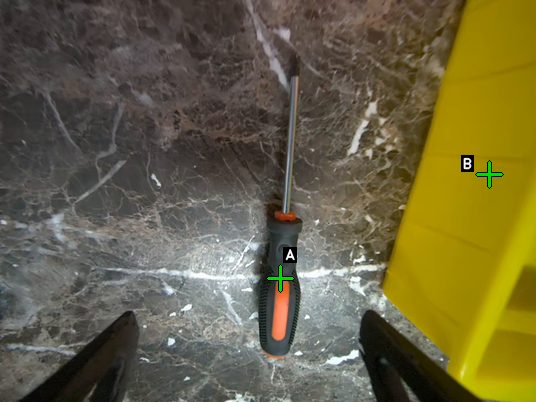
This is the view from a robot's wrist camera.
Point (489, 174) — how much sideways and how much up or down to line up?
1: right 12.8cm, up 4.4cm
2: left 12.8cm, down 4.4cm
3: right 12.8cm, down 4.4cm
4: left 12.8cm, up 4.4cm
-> 1
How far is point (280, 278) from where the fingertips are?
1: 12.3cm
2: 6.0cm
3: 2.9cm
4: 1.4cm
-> 2
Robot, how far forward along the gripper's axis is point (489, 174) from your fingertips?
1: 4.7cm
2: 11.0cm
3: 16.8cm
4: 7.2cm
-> 1
